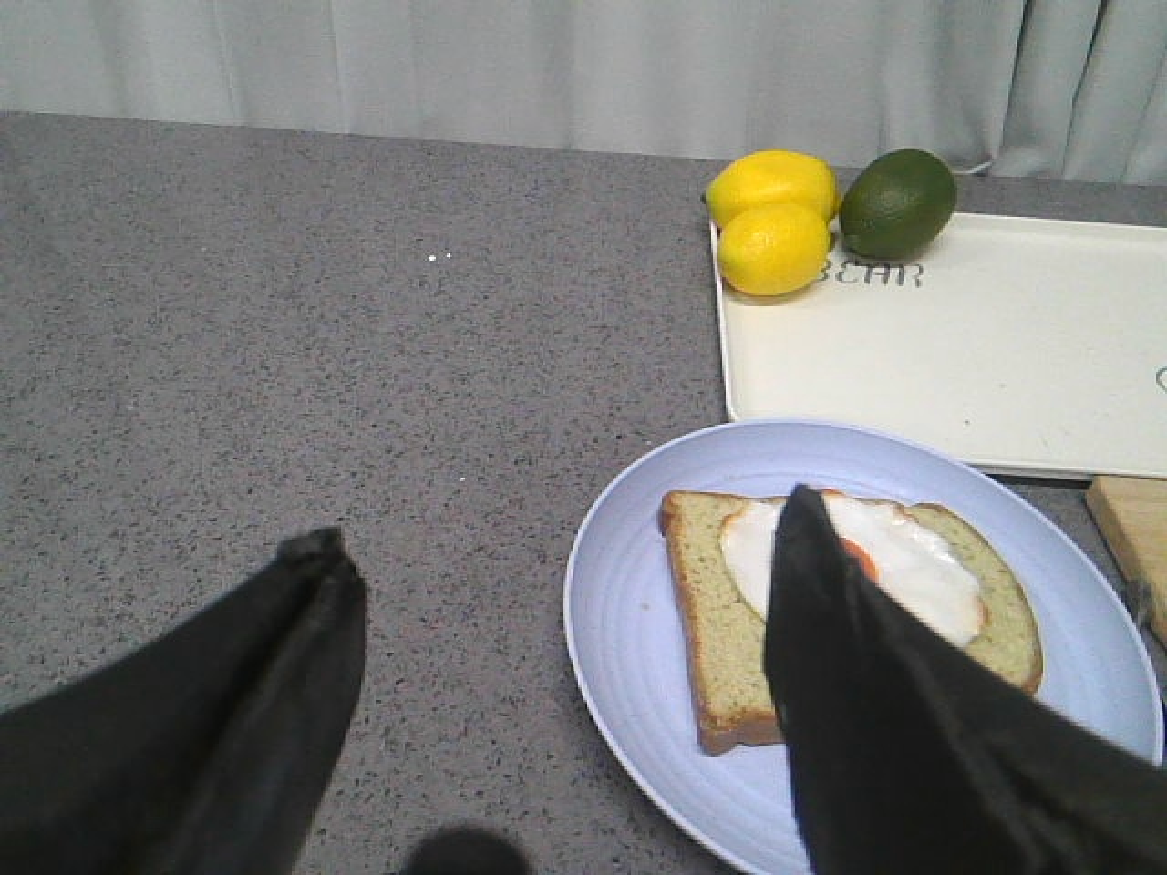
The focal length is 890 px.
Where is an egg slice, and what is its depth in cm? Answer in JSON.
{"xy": [901, 555], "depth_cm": 37.0}
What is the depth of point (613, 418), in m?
0.480
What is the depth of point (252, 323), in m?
0.530
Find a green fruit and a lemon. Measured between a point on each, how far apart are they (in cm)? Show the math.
Green fruit: pixel (901, 201), depth ≈ 57.4 cm
Lemon: pixel (772, 247), depth ≈ 53.9 cm
Difference in the image plane ≈ 9.6 cm
Depth difference = 57.4 − 53.9 = 3.5 cm
Total distance = √(difference in the image plane² + depth difference²) = √(9.6² + 3.5²) = 10.2 cm
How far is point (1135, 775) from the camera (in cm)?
6.7
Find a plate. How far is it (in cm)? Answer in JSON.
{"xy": [726, 801], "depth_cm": 31.5}
